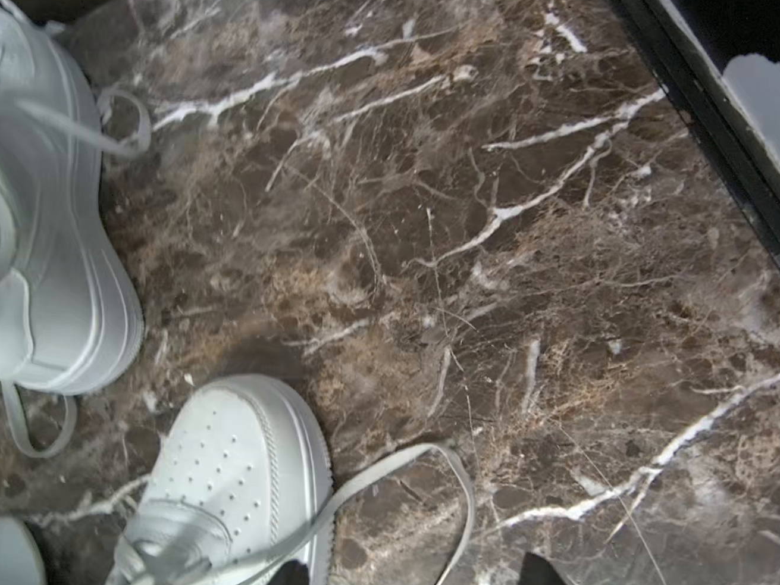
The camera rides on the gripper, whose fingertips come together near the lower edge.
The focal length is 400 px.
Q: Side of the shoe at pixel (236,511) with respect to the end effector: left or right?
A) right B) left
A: B)
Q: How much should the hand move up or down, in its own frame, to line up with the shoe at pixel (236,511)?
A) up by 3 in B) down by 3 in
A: B)
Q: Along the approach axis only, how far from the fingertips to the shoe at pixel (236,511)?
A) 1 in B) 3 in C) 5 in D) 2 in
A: B)
